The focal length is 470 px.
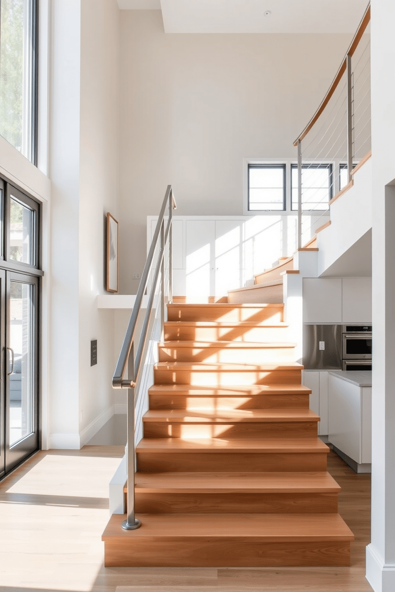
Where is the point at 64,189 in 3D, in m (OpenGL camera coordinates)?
(-1.30, 1.04, -4.55)

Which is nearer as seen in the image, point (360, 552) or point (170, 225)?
point (360, 552)

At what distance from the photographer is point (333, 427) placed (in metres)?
4.18

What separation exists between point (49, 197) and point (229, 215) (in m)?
3.00

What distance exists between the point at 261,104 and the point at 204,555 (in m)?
6.24

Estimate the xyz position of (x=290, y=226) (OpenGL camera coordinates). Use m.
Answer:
(1.31, 0.97, -6.52)

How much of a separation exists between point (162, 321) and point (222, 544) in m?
1.93

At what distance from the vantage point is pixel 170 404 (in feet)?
10.9

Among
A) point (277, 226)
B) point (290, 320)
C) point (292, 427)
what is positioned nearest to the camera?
point (292, 427)

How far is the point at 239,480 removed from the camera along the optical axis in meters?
2.71

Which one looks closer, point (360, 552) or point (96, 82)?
point (360, 552)

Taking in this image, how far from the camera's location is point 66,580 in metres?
2.25

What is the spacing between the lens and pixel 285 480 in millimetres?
2711

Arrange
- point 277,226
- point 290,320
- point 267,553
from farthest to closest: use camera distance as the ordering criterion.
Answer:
point 277,226, point 290,320, point 267,553

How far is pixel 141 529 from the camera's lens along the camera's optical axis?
2406 millimetres

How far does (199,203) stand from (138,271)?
4.42ft

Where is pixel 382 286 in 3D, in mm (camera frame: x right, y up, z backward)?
(890, 47, -2248)

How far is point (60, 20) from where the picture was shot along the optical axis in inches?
182

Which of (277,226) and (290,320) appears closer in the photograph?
(290,320)

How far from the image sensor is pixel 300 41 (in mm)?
6961

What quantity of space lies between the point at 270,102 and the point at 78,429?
5.32 meters

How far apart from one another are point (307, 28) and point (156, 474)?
6.74 m

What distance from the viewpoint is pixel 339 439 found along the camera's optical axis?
4.06m
